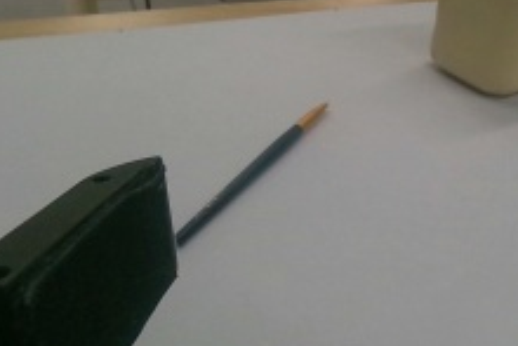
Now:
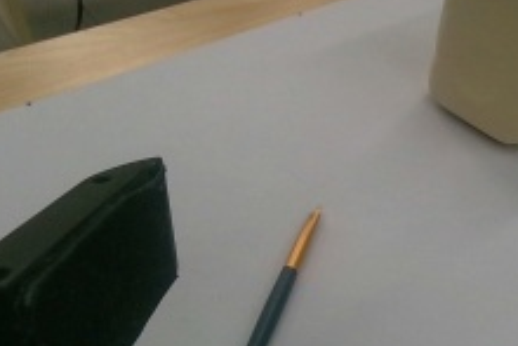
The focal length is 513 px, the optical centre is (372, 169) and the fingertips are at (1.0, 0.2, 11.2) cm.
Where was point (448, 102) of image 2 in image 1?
[443, 61]
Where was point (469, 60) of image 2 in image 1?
[460, 20]
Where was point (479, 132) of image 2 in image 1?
[468, 86]
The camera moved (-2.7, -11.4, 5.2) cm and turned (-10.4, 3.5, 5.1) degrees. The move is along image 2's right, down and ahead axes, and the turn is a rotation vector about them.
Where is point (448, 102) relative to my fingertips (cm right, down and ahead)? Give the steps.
Match in image 1: (443, 61)
Lens distortion: small
Without the rotation = (443, 61) rotated by (10.4, -3.5, -5.1) degrees = (400, -45)
Parallax in y = -45 - 102 = -147 px
Pixels from centre = -45 - 169 = -214 px
Depth = (focal length × move down - pixels from centre × move ahead) / parallax = (513 × (-11.4) - (-214) × 5.2) / (-147) = (-5848.2 - (-1112.8)) / (-147) = -4735.4 / (-147) = 32.2 cm
Right of the camera = (x - centre x) × depth / focal length = (448 - 372) × 32.2 / 513 = 4.8 cm
Down from the camera = (y - centre y) × depth / focal length = (102 - 169) × 32.2 / 513 = -4.2 cm
Offset = (right, down, depth) - fingertips = (4.8, -4.2, 32.2) - (1.0, 0.2, 11.2) = (3.8, -4.4, 21.0) cm
If I closed now, would that point be between the fingertips? no
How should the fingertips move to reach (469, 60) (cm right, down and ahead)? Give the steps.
Match in image 1: (460, 20)
Lens distortion: small
Without the rotation = (460, 20) rotated by (10.4, -3.5, -5.1) degrees = (415, -93)
Parallax in y = -93 - 60 = -153 px
Pixels from centre = -93 - 169 = -262 px
Depth = (focal length × move down - pixels from centre × move ahead) / parallax = (513 × (-11.4) - (-262) × 5.2) / (-153) = (-5848.2 - (-1362.4)) / (-153) = -4485.8 / (-153) = 29.3 cm
Right of the camera = (x - centre x) × depth / focal length = (469 - 372) × 29.3 / 513 = 5.5 cm
Down from the camera = (y - centre y) × depth / focal length = (60 - 169) × 29.3 / 513 = -6.2 cm
Offset = (right, down, depth) - fingertips = (5.5, -6.2, 29.3) - (1.0, 0.2, 11.2) = (4.5, -6.4, 18.1) cm
If I closed now, would that point be between the fingertips? no
